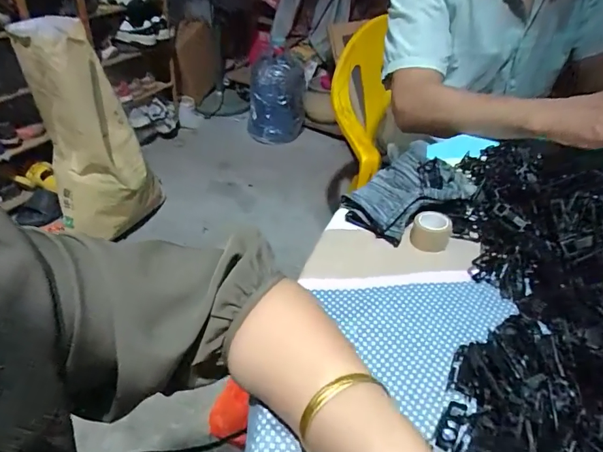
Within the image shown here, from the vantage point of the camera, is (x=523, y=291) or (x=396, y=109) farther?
(x=396, y=109)

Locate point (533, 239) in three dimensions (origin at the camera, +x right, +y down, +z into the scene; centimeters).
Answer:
(21.6, 1.3, 39.0)

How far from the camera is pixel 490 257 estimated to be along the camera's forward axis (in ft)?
1.335

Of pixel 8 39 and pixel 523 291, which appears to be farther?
pixel 8 39

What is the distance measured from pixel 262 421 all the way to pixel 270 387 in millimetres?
34

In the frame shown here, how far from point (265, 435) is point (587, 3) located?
0.982 meters

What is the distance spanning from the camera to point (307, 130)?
2.564 m

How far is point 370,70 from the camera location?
4.007 feet

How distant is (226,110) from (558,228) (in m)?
2.574

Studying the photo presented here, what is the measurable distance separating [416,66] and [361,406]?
2.222 ft

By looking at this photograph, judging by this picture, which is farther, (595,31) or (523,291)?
(595,31)

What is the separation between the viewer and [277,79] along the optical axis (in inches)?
85.95

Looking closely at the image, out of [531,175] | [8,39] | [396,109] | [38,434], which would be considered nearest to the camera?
[38,434]

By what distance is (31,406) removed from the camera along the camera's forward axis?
0.210 m

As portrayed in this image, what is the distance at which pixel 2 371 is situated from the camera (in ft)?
0.650

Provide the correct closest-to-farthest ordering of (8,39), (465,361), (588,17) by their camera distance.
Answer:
1. (465,361)
2. (588,17)
3. (8,39)

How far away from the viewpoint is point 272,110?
7.833 ft

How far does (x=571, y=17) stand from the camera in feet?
2.700

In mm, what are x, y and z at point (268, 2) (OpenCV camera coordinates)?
(-206, -1395, 2628)

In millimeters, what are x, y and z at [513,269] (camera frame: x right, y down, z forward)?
(196, 40, 388)

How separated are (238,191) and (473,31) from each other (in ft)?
4.663

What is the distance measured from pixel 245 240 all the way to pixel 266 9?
2.706 meters

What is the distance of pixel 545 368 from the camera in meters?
0.294
